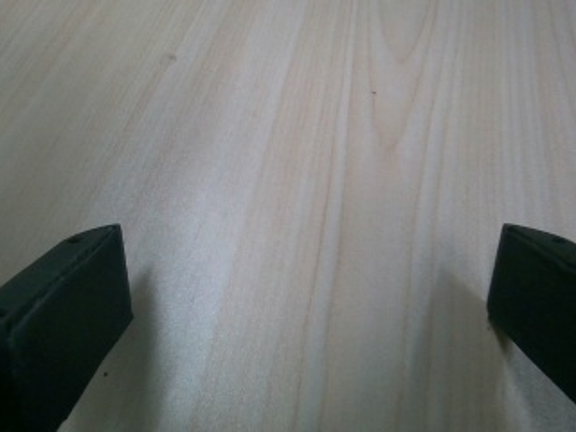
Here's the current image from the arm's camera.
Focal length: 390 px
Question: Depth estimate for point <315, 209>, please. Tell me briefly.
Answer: Somewhere near 11.2cm.

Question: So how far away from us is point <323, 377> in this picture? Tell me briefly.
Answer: Around 9.1cm.

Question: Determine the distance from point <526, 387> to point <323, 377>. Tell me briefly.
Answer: approx 4.7cm

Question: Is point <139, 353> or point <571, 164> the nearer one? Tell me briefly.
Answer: Point <139, 353> sits closer.

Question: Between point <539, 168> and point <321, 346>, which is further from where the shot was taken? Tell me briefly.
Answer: Point <539, 168>, I'd say.

